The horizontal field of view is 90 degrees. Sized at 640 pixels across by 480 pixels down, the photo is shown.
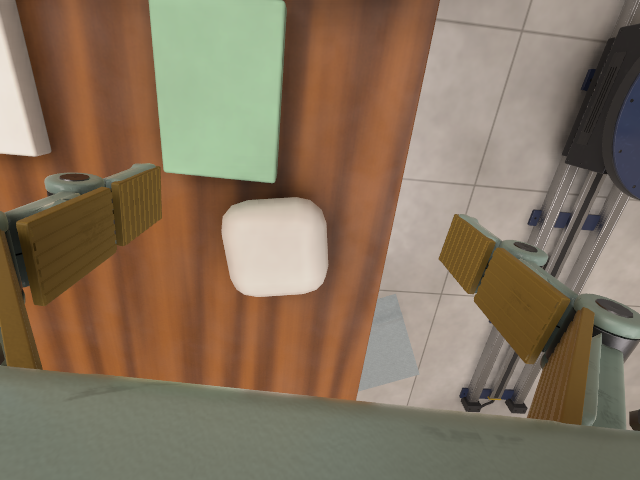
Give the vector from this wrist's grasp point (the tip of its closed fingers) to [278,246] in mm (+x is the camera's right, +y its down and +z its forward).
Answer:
(-30, 21, 87)

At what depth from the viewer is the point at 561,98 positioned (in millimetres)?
1003

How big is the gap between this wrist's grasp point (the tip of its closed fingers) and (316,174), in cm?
12.7

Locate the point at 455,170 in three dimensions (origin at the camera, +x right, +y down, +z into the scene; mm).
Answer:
(456, -234, 1085)

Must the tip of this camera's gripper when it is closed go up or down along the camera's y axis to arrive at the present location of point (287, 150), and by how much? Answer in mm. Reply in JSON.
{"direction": "up", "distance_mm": 70}

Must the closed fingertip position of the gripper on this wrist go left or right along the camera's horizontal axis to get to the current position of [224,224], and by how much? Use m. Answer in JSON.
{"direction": "left", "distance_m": 0.079}

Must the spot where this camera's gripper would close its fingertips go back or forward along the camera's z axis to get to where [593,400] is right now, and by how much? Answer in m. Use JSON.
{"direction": "back", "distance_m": 0.127}

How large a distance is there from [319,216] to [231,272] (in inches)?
3.94

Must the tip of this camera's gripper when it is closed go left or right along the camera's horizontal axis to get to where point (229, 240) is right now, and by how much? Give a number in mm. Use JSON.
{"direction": "left", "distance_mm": 74}

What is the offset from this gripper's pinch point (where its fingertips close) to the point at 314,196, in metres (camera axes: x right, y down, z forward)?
(0.001, -0.029, 0.126)

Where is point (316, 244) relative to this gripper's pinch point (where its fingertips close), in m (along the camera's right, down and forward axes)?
(0.003, 0.019, 0.095)

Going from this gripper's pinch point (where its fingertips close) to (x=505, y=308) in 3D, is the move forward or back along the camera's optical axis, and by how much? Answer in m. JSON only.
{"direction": "back", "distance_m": 0.055}

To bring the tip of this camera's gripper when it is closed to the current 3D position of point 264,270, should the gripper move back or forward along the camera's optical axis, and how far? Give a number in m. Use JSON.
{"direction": "forward", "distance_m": 0.097}

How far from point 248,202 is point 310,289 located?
102 mm

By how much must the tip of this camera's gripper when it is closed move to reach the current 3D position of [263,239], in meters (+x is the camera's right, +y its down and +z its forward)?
(-0.043, 0.015, 0.084)

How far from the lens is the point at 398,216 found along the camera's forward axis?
45.17 inches

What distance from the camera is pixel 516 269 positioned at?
14.1 cm

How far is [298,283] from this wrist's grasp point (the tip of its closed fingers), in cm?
12.0

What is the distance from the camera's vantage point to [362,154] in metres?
0.310

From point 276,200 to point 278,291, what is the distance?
87 millimetres
